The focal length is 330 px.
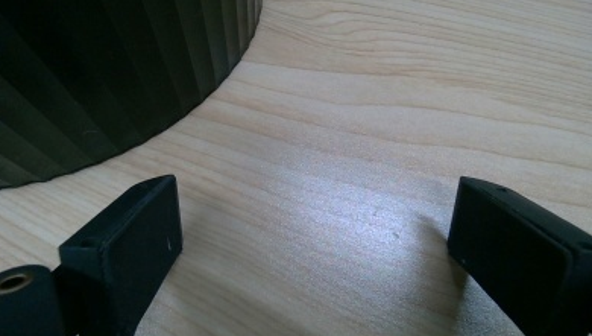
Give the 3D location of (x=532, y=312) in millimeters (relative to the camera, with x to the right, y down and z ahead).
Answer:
(46, 28, 66)

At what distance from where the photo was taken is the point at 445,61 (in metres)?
0.138

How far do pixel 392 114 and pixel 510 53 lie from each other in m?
0.065

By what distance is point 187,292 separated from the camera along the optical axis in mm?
92

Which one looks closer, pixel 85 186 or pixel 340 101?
pixel 85 186

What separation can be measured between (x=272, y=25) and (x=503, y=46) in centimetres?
10.0

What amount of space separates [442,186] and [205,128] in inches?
3.31

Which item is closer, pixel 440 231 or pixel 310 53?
pixel 440 231

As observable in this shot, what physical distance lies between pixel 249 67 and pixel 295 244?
74 millimetres

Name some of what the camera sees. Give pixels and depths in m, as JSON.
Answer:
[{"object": "wooden table", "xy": [437, 102], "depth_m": 0.128}, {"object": "bin", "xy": [94, 72], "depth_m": 0.084}]

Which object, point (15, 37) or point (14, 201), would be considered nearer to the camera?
point (15, 37)

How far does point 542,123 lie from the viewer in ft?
0.408

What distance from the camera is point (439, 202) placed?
10.8cm

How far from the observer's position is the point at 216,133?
0.387 feet

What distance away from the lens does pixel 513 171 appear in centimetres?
11.4

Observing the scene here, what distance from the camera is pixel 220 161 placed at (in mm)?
112

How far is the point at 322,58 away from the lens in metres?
0.137

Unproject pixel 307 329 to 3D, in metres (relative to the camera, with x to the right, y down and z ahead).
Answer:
(0.003, 0.043, 0.088)
